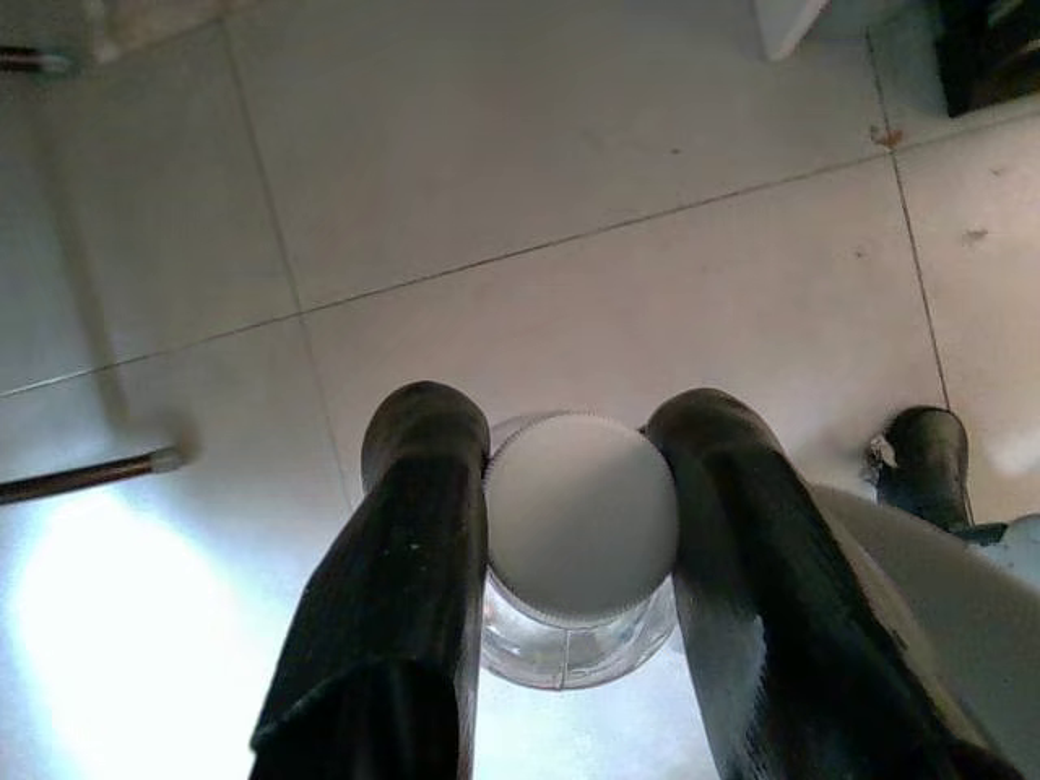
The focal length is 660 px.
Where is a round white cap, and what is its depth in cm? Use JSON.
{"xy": [582, 524], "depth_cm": 8.5}
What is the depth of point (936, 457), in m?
0.594
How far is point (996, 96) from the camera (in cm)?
57.7
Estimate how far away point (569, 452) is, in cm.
8.9
